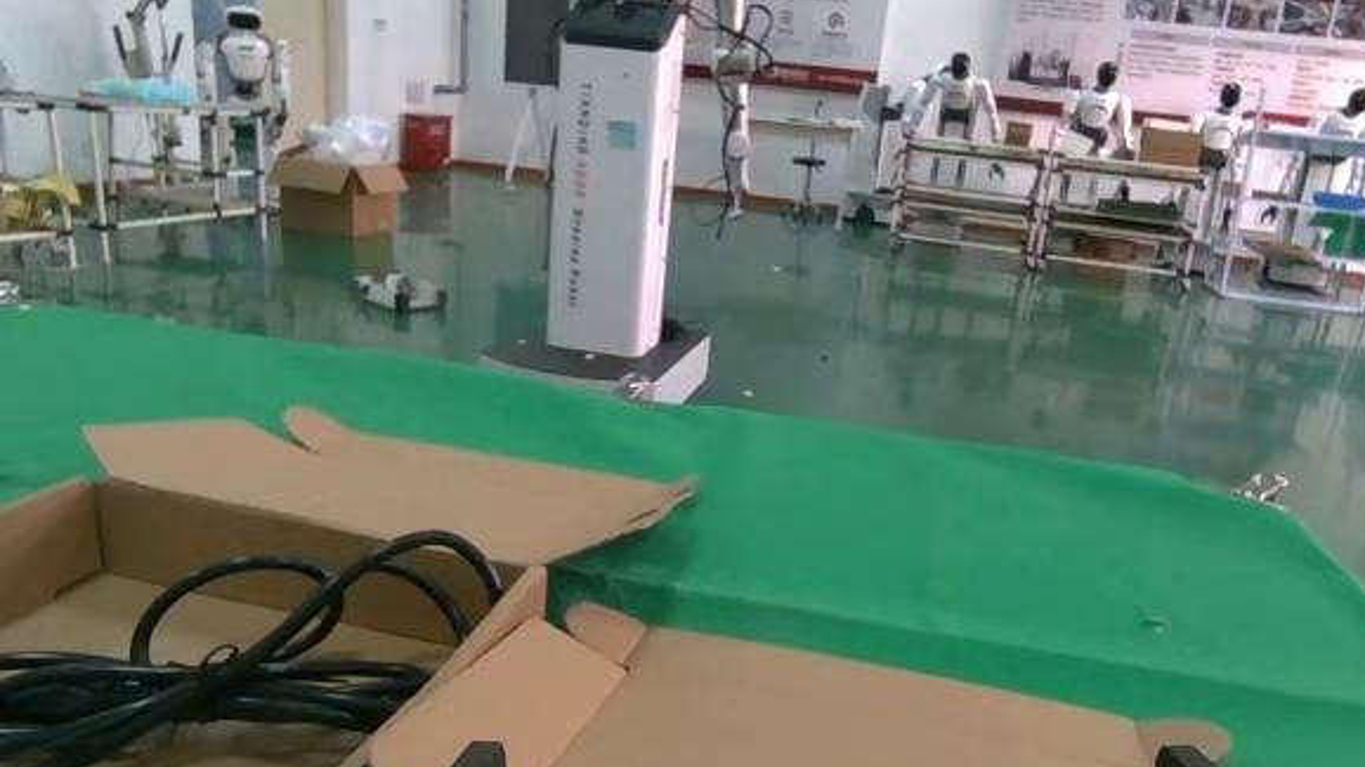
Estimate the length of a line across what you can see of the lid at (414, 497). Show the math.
Real size ≈ 29.3 cm
Edge pixels: (95, 450), (637, 530)
Size in the image = √((637 - 95)² + (530 - 450)²) = 548 px
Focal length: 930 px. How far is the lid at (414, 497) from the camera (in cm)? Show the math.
Depth = focal length · real size / size in the image = 930 · 29.3 / 548 = 49.7 cm
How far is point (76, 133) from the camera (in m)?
4.49
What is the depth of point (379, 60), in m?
6.38
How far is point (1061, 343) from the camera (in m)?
4.39
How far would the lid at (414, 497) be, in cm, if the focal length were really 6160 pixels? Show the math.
Depth = focal length · real size / size in the image = 6160 · 29.3 / 548 = 329.4 cm
